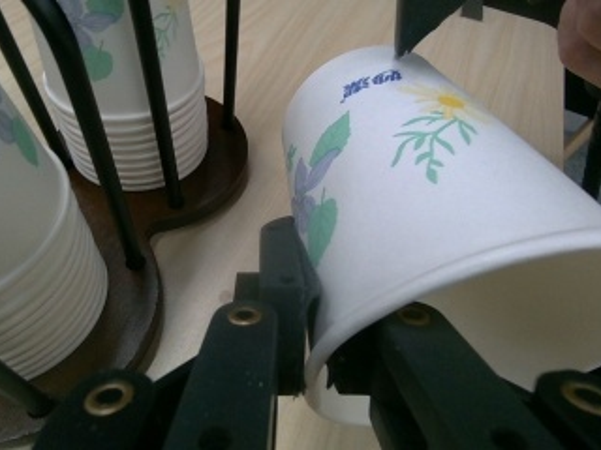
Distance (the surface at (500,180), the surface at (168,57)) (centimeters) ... 13.5
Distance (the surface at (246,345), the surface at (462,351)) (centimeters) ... 3.2
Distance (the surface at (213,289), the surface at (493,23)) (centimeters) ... 36.0
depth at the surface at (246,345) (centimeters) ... 6.0
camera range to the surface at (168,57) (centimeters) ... 15.8
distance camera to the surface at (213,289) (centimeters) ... 18.7
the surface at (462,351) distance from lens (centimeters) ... 6.2
